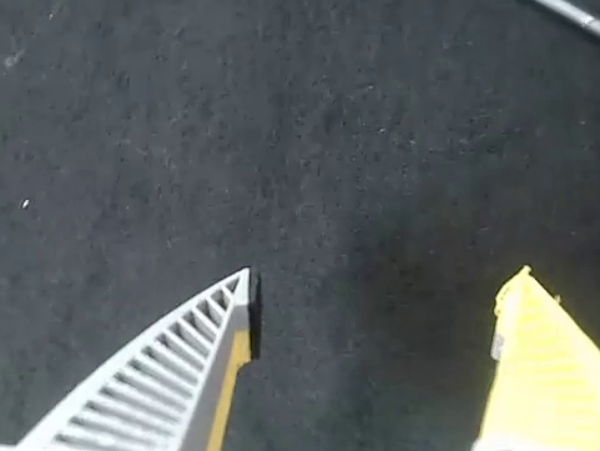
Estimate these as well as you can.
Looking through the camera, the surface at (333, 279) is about 16.2 centimeters away.
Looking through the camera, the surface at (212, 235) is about 17.1 centimeters away.
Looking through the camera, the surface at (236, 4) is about 17.6 centimeters away.
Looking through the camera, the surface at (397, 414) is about 15.5 centimeters away.
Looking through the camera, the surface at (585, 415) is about 8.6 centimeters away.
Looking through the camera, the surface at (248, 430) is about 16.3 centimeters away.
